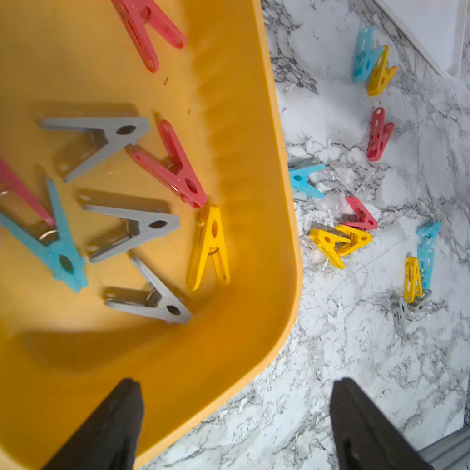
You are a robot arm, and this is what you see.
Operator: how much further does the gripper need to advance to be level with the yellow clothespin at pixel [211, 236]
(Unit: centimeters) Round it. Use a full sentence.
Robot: Depth-wise, along the approach, the yellow clothespin at pixel [211, 236] lies in front of the fingers by 12 cm.
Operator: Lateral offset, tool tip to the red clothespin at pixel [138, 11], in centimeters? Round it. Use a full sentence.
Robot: The side offset from the fingertips to the red clothespin at pixel [138, 11] works out to 5 cm left.
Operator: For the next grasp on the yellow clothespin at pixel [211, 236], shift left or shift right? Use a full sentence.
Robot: The lateral correction needed for the yellow clothespin at pixel [211, 236] is to the left.
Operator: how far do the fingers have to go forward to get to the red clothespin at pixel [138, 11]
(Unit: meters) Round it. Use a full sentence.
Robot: The approach-axis offset between the TCP and the red clothespin at pixel [138, 11] is 0.14 m.
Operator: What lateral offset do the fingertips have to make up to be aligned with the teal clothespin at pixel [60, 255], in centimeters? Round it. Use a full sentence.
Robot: The sideways correction needed to align the end effector with the teal clothespin at pixel [60, 255] is 9 cm left.
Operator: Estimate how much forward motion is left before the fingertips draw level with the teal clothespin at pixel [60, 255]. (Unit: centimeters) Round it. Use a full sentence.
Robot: Only counting the approach direction, the teal clothespin at pixel [60, 255] is forward of the fingertip plane by 7 cm.
